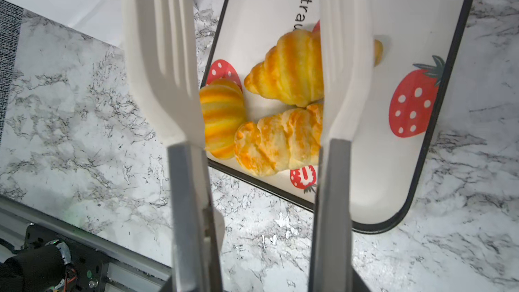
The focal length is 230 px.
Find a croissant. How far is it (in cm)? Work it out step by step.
Position in the image: (278, 143)
Endpoints: (275, 115), (287, 169)
Span in pixels = sqrt((287 - 275)**2 + (169 - 115)**2) = 55 px
Physical span ~ 5.5 cm
Depth = focal length * physical span / span in pixels = 230 * 5.5 / 55 = 23.0 cm
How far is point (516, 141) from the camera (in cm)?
21.2
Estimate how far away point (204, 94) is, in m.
0.274
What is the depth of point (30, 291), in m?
0.332
